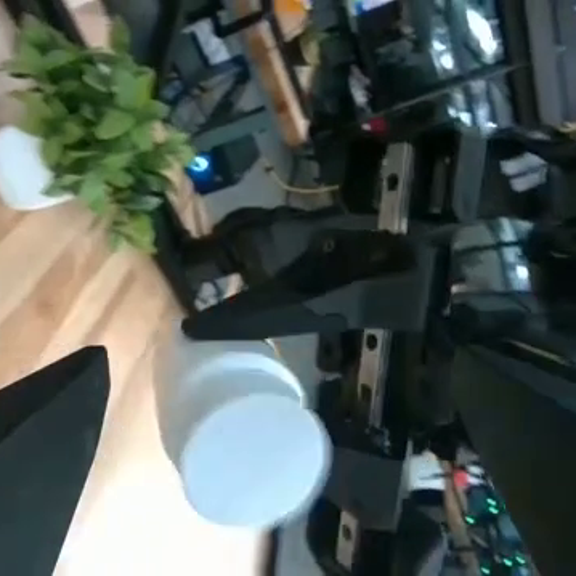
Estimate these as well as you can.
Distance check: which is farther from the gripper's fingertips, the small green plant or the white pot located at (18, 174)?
The white pot

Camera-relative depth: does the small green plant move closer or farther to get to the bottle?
Closer

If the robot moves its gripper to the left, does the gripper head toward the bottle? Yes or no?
Yes

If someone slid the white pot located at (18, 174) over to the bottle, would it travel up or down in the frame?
Down

